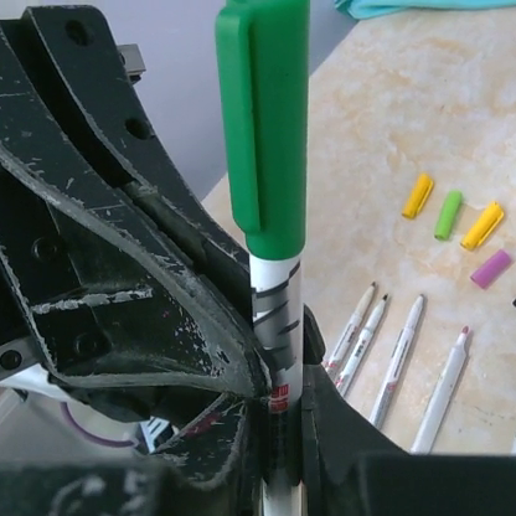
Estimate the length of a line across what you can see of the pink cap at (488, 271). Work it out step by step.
Physical span ≈ 3.1 cm
Edge pixels: (476, 283), (507, 254)
Span in pixels = sqrt((507 - 476)^2 + (283 - 254)^2) = 42 px
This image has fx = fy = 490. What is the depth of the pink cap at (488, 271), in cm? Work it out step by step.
Depth = focal length * physical span / span in pixels = 490 * 3.1 / 42 = 36.2 cm
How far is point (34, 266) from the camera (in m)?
0.13
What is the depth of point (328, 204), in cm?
50.0
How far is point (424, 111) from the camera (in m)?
0.47
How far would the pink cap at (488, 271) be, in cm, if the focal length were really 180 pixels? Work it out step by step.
Depth = focal length * physical span / span in pixels = 180 * 3.1 / 42 = 13.3 cm
